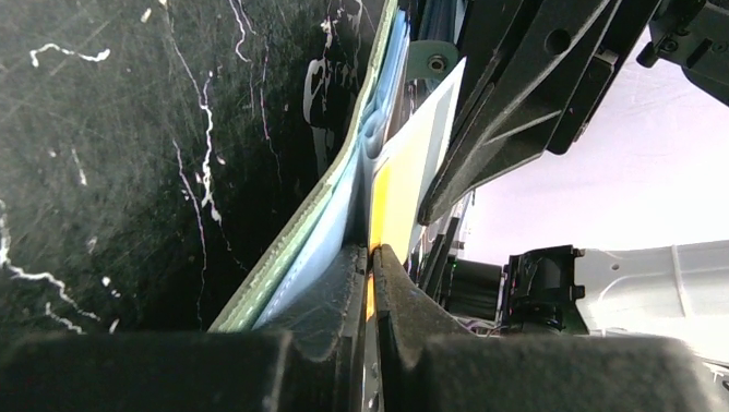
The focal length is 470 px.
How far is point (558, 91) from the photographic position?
0.194 m

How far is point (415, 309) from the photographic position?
0.090 metres

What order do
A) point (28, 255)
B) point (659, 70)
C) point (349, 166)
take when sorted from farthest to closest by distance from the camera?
point (659, 70) > point (349, 166) > point (28, 255)

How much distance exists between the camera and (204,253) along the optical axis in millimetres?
107

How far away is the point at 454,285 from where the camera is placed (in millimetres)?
505

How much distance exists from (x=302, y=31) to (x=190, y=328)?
0.285ft

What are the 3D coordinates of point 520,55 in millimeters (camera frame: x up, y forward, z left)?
(55, 169, -57)

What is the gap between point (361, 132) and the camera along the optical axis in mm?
128

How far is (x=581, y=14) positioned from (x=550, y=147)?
0.239 feet

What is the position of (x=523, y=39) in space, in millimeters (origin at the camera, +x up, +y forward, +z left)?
(61, 168, -58)

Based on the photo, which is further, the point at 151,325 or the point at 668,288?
the point at 668,288

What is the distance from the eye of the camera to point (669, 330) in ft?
1.334

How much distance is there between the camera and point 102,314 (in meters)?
0.082

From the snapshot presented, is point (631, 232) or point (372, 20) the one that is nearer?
point (372, 20)

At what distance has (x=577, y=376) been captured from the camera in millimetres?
32

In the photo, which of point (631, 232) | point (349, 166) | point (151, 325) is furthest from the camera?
point (631, 232)

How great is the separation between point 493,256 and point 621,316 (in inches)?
15.70

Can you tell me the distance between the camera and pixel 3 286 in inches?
2.55

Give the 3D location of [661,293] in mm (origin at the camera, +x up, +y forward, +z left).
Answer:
(-76, 400, -258)

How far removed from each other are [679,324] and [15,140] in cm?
47.6

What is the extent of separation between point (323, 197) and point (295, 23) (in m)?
0.054

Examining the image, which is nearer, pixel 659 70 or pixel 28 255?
pixel 28 255
